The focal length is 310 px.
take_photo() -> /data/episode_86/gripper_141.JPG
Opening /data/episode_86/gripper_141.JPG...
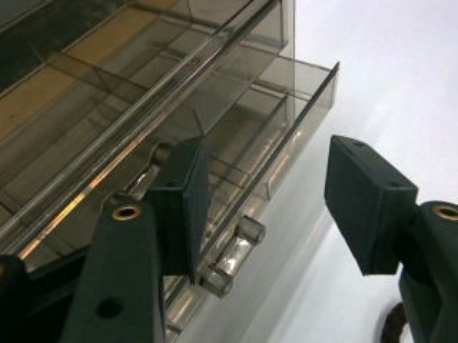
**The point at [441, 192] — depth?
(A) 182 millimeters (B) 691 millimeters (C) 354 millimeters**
(A) 182 millimeters

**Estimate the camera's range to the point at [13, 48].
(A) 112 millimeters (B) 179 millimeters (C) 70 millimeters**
(B) 179 millimeters

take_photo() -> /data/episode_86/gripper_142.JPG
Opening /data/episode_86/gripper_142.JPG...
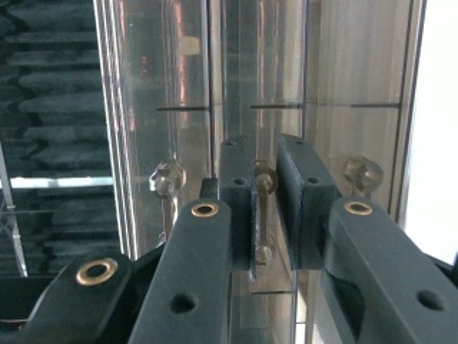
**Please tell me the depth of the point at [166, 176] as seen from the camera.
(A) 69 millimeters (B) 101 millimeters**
(B) 101 millimeters

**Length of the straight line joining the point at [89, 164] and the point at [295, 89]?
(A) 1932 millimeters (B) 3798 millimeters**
(A) 1932 millimeters

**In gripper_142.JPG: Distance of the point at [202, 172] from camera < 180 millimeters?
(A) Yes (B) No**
(A) Yes

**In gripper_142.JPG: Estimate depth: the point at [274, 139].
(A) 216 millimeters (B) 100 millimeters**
(B) 100 millimeters

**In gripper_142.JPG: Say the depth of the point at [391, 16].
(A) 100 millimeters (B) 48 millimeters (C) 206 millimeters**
(A) 100 millimeters

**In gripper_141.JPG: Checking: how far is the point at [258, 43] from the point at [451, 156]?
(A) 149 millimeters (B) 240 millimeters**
(A) 149 millimeters

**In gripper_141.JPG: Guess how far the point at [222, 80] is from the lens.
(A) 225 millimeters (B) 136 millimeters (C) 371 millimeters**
(B) 136 millimeters

